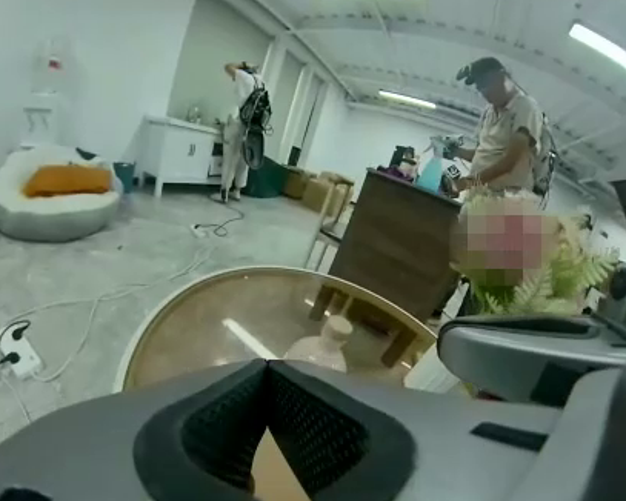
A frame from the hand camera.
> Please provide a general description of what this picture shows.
The picture shows a bright room with white walls in which two people wearing backpacks stand near furniture, viewed over a gripper in the foreground.
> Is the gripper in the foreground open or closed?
The gripper appears to be closed, as the tips of its black fingers meet.
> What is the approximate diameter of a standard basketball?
A standard full-size basketball is approximately 24 centimetres in diameter.
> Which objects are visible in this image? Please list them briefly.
Round table, vase, desk, spray bottle, flowers, beanbag, orange cushion, white cabinet, cardboard boxes, power strip, two people.
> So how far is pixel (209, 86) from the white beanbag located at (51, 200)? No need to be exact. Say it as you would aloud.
two hundred thirty-eight centimetres
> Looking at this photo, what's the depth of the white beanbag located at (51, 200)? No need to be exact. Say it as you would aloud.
seventy-seven centimetres
